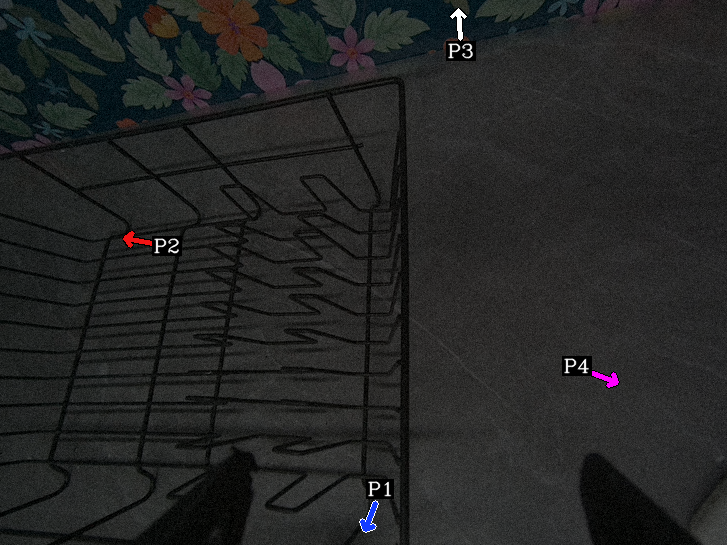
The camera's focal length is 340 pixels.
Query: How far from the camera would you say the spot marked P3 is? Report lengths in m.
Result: About 0.387 m from the camera.
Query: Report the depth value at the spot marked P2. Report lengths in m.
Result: Depth: 0.487 m.
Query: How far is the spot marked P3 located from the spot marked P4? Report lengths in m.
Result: Close to 0.402 m.
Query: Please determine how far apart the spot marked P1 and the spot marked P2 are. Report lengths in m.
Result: Straight line: 0.436 m.
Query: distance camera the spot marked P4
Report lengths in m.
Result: 0.248 m or so.
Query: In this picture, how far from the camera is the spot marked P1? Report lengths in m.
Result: Close to 0.286 m.
